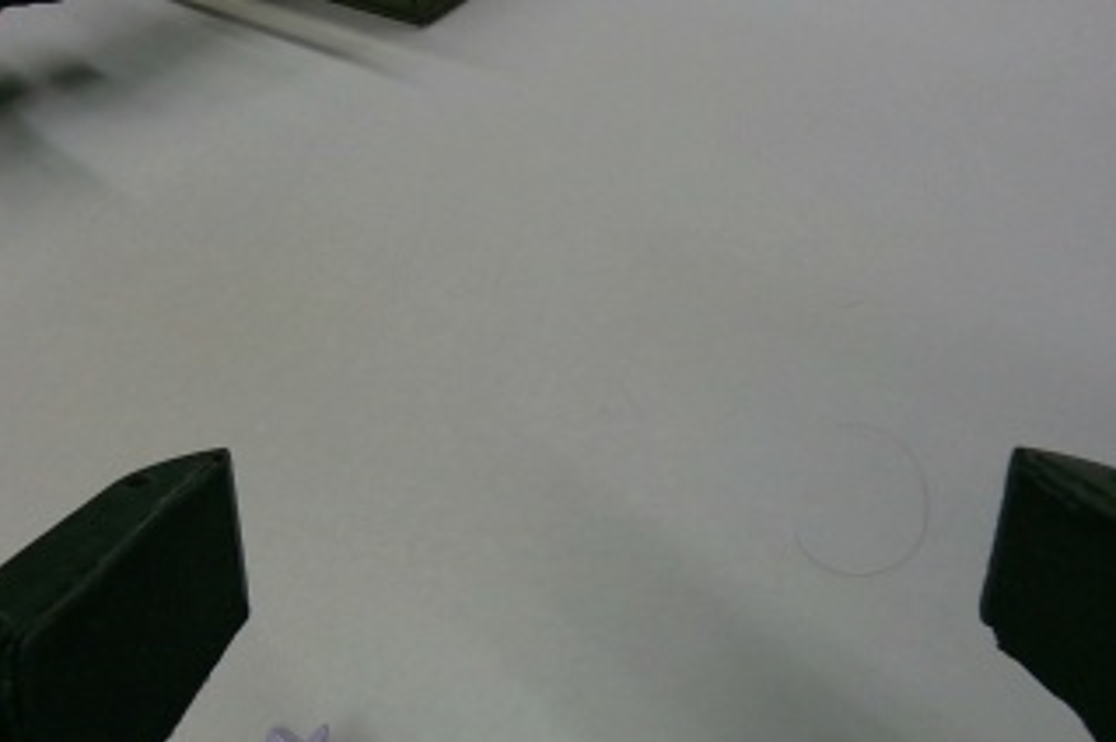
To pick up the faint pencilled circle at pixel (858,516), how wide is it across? 26 millimetres
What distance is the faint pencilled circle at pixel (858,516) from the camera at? 161 millimetres
